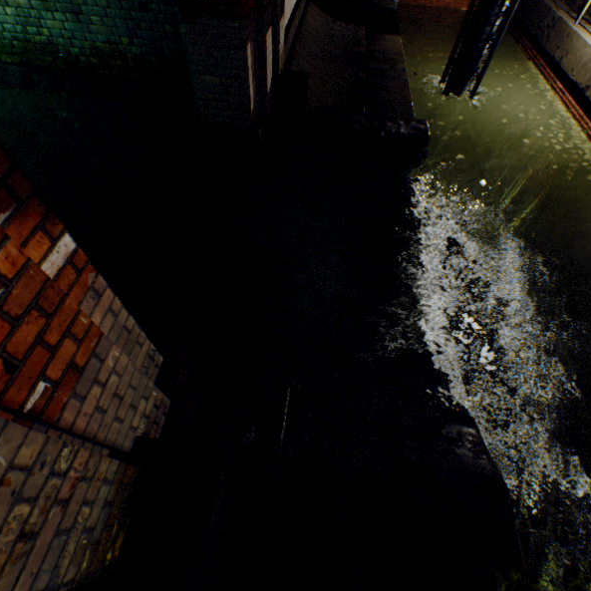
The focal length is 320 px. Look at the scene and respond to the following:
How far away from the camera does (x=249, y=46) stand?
3449 mm

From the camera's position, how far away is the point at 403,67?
20.5 ft

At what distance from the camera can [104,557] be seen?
1404mm

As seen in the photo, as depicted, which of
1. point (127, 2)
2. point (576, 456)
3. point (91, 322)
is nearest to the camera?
point (91, 322)

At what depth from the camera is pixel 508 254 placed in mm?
9523

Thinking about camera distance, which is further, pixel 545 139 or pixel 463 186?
pixel 463 186

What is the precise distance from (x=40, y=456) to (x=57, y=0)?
5374mm

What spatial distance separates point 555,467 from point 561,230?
6.11 m

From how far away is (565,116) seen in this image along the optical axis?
796cm

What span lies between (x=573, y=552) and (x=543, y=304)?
5.93m

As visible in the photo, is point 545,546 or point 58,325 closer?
point 58,325

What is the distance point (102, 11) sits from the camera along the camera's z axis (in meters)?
3.83

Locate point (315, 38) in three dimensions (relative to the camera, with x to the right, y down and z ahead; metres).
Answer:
(0.39, -4.99, 6.06)

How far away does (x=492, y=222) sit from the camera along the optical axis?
10.4 metres

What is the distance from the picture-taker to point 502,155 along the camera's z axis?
10.8m

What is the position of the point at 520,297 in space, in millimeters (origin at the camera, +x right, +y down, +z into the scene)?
(6648, 43, 9354)

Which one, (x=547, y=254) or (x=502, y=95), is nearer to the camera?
(x=547, y=254)

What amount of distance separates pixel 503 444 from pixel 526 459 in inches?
20.8

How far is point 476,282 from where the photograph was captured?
943 centimetres

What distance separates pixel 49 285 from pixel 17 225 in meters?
0.24

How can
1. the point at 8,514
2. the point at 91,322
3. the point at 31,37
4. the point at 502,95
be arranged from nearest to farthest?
the point at 8,514 → the point at 91,322 → the point at 31,37 → the point at 502,95

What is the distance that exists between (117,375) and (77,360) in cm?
30

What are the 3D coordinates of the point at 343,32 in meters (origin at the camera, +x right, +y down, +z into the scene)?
(1.04, -5.70, 6.76)
